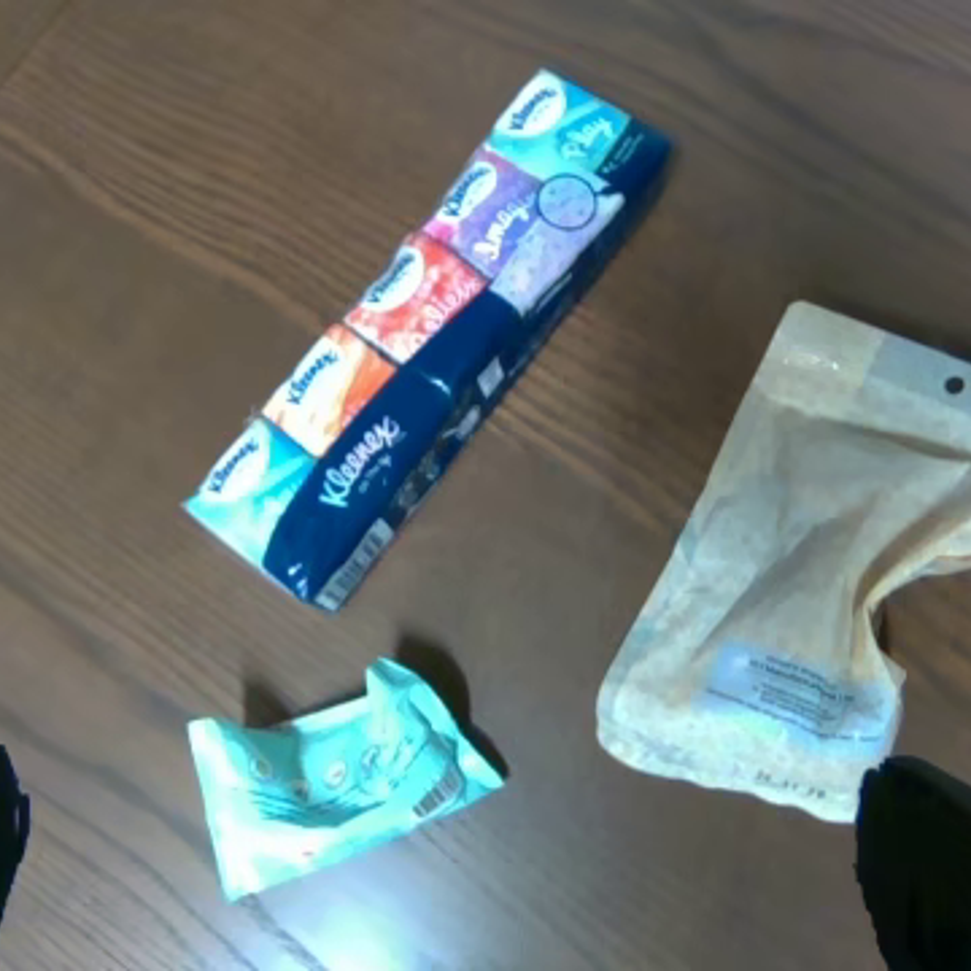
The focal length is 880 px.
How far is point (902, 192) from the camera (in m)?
0.44
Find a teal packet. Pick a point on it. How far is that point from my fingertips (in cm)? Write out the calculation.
Where the fingertips would meet: pixel (428, 797), depth: about 9.5 cm
Teal packet: pixel (319, 783), depth: about 37.8 cm
Ahead = object depth - fingertip depth = 37.8 - 9.5 = 28.3 cm
Right of the fingertips: about -5.0 cm
Down from the fingertips: about 9.4 cm
Distance = sqrt(ahead^2 + right^2 + down^2) = sqrt(28.3^2 + (-5.0)^2 + 9.4^2) = 30.2 cm
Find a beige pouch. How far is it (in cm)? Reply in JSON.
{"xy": [907, 470], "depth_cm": 36.7}
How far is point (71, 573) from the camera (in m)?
0.44
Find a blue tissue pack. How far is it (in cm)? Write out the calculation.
Location: (308, 508)
Edge pixels: (253, 566), (619, 109)
Span in the image = sqrt((619 - 253)^2 + (566 - 109)^2) = 585 px
Actual span: about 26.6 cm
Distance from the camera = focal length * actual span / span in the image = 880 * 26.6 / 585 = 40.0 cm
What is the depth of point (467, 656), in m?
0.41
